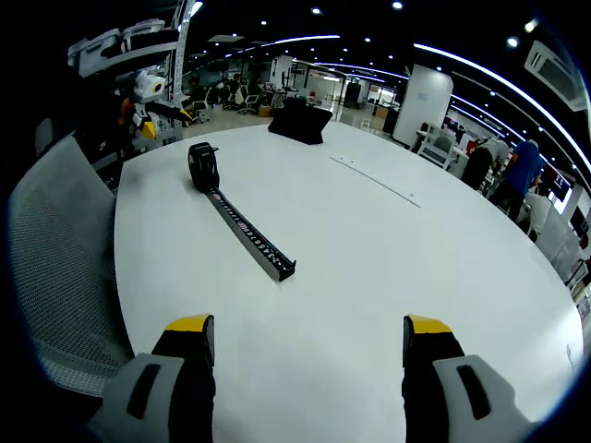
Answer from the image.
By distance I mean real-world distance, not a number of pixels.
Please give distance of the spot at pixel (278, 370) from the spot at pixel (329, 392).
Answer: About 2.1 inches apart.
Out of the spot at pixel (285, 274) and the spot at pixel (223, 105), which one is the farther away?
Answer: The spot at pixel (223, 105) is the farther one.
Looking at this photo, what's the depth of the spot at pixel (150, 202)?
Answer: I'd estimate 11.9 inches.
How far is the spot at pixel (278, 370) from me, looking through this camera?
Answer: Roughly 5.9 inches from the viewpoint.
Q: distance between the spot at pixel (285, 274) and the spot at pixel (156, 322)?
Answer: The distance is about 6.6 inches.
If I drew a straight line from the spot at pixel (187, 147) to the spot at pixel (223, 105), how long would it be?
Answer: Around 210.4 inches.
